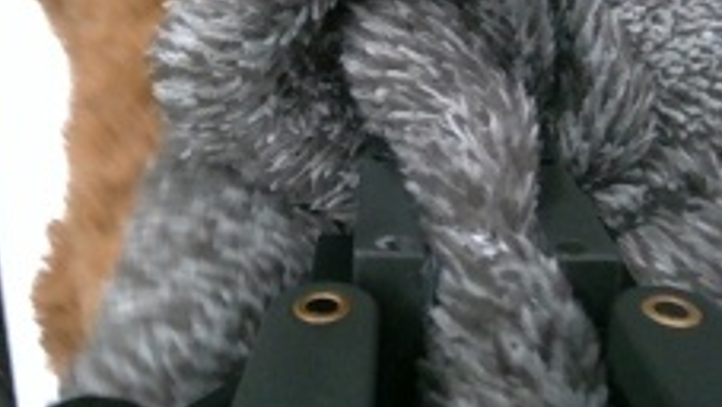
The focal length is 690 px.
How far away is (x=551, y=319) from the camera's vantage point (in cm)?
7.1

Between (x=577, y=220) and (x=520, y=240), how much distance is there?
0.011 meters

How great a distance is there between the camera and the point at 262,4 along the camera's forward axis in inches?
3.35

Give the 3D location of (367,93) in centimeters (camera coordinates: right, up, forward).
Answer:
(0.1, 1.4, 8.5)

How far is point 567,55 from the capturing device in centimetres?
9.2

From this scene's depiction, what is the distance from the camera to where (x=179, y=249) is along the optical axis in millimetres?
94

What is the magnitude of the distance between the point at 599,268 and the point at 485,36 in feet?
0.103

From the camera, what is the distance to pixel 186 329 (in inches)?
3.53

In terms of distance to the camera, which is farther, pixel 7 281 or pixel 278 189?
pixel 7 281

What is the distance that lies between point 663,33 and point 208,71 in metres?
0.079

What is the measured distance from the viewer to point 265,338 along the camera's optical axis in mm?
67

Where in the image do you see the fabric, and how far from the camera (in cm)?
[462,131], 8.0 cm

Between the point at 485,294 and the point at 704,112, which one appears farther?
the point at 704,112

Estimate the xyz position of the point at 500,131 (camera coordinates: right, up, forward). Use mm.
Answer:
(17, 9, 81)

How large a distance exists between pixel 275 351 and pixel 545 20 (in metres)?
0.054

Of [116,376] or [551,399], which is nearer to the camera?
[551,399]

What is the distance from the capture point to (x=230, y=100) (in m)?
0.091

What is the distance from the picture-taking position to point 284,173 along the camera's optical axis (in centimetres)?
9.6
